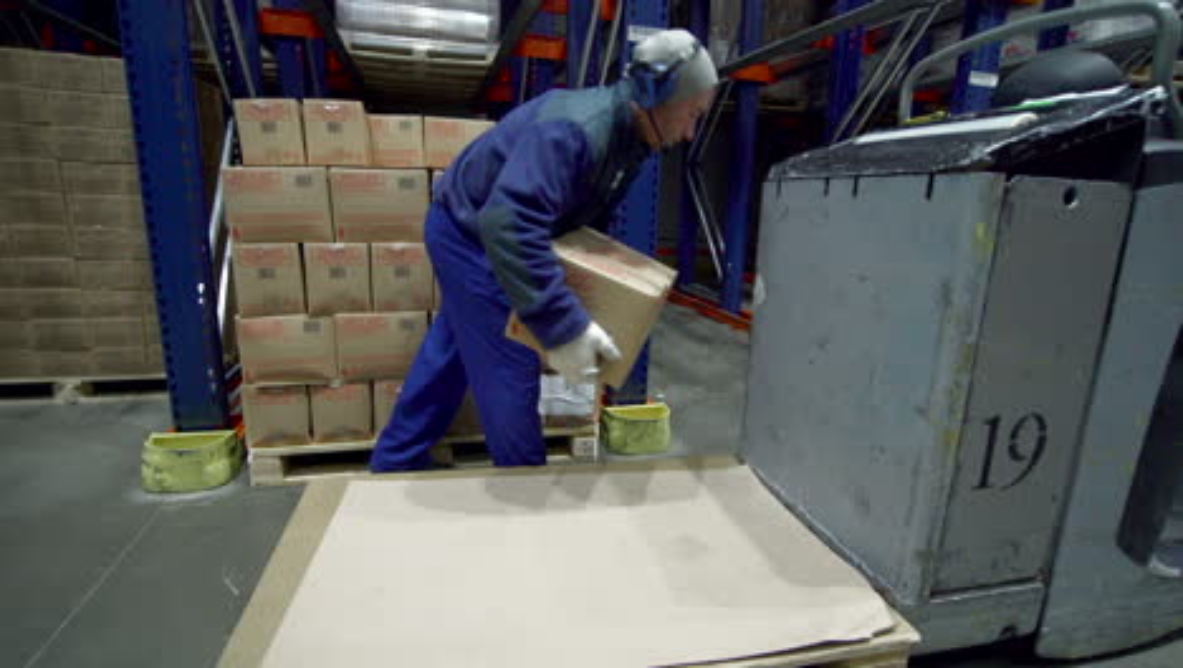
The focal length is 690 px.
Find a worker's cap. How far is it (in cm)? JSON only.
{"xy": [673, 67], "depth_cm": 202.1}
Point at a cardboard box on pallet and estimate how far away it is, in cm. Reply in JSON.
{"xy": [610, 294], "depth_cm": 191.6}
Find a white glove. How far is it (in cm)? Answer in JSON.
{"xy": [582, 355], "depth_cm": 191.0}
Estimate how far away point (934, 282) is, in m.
1.465
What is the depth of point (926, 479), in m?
1.503
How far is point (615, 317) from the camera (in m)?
1.935
